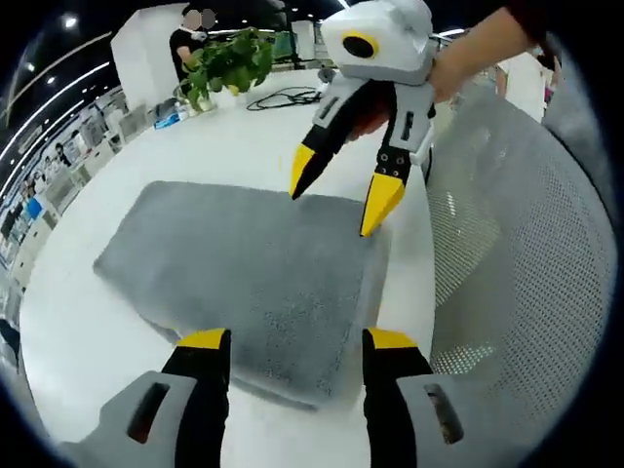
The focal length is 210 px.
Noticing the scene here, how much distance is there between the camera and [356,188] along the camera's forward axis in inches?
9.85

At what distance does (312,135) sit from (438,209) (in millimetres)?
171

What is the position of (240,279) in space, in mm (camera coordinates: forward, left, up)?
(157, 52, -34)

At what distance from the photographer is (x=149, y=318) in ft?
0.457

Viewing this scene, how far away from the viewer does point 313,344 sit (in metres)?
0.123

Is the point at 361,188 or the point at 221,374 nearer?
the point at 221,374

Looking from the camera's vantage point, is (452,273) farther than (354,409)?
Yes

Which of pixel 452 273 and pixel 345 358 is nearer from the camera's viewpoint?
pixel 345 358

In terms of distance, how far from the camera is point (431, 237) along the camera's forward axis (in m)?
0.193

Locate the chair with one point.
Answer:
(526,253)

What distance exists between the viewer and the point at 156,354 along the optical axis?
0.136 metres

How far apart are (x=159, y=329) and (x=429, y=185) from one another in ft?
1.216

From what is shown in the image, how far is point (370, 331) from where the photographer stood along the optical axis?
0.322 ft

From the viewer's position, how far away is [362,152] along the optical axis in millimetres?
307

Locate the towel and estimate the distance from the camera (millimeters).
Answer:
(249, 278), 158 millimeters

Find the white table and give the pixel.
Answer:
(88, 342)

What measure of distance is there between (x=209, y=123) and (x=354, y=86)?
1.797 feet

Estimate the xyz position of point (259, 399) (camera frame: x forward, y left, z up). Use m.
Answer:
(0.117, 0.034, -0.122)

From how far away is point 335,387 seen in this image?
0.104m

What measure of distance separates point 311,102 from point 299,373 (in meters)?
0.626
